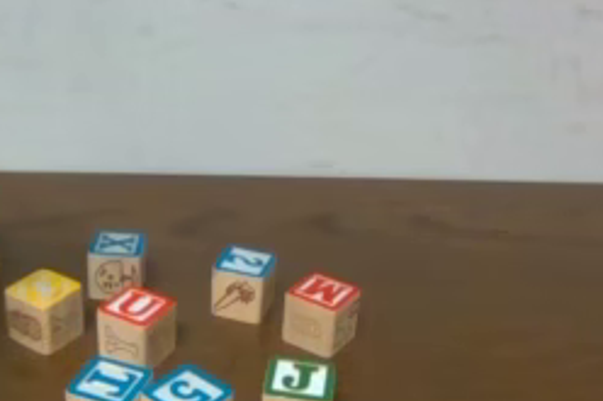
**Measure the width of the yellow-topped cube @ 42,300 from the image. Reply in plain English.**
Around 3.9 centimetres, I'd say.

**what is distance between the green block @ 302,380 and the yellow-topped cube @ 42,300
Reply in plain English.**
Best guess: 14.1 centimetres.

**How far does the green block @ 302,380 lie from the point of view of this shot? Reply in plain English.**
Depth: 35.2 centimetres.

